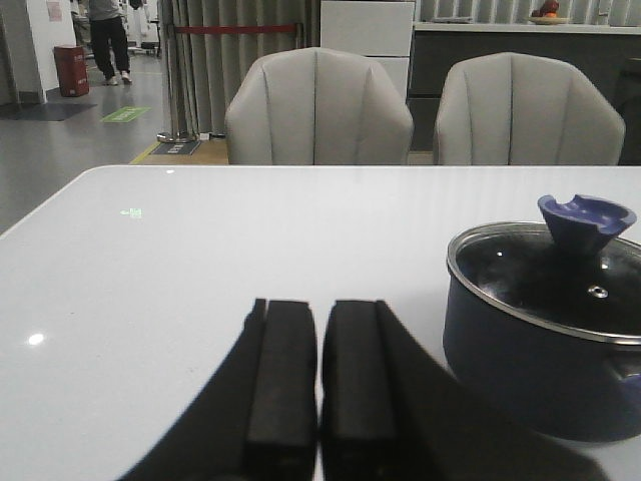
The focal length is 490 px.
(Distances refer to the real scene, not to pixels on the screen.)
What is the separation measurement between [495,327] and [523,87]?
1169 mm

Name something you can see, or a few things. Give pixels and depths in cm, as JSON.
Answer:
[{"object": "pot", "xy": [546, 341], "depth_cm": 29.8}]

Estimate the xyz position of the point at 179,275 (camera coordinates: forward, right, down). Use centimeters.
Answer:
(51.8, -14.9, 6.0)

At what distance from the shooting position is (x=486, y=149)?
1332mm

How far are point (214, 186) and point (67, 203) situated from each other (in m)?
0.205

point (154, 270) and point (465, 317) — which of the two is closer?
point (465, 317)

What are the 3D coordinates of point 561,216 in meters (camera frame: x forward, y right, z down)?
(0.331, 0.161, -0.001)

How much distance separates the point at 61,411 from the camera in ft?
1.124

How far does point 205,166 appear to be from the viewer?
0.870 meters

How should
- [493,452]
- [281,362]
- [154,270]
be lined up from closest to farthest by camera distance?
1. [493,452]
2. [281,362]
3. [154,270]

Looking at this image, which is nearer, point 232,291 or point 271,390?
point 271,390

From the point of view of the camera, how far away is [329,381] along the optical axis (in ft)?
0.294

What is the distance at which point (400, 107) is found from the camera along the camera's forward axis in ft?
4.131

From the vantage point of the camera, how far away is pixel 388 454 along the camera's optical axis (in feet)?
0.251

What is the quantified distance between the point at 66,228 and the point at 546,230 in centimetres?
54.3

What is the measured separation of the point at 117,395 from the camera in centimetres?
35.7

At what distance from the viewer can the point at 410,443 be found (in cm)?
7.2
